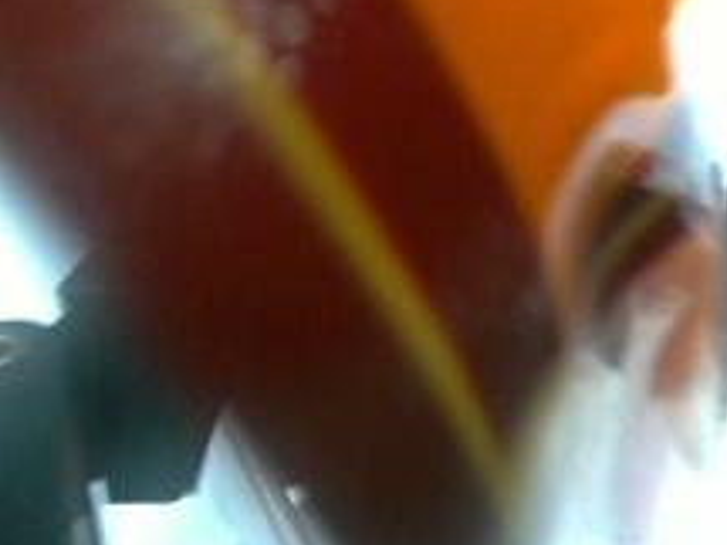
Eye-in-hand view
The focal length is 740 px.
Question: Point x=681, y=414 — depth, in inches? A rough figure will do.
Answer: It's about 4 in away.

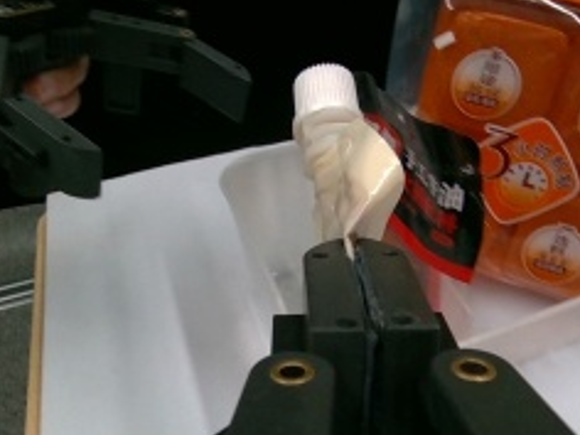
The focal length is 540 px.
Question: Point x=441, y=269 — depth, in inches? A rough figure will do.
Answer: It's about 10 in away.

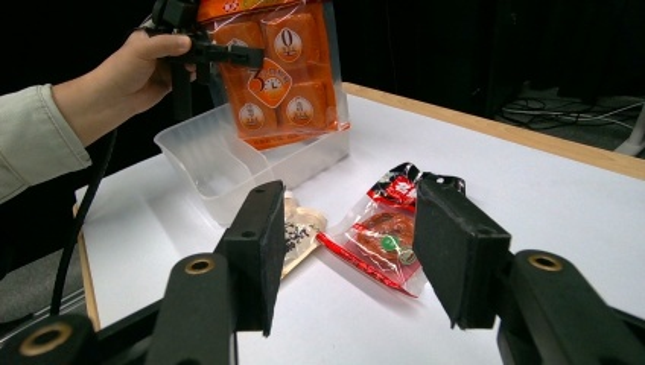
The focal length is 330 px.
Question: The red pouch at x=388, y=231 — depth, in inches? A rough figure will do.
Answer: It's about 12 in away.

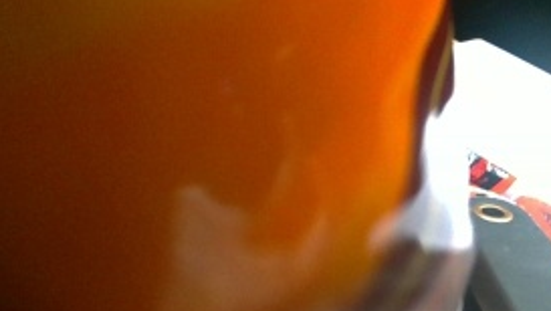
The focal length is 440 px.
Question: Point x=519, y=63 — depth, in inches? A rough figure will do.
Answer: It's about 23 in away.

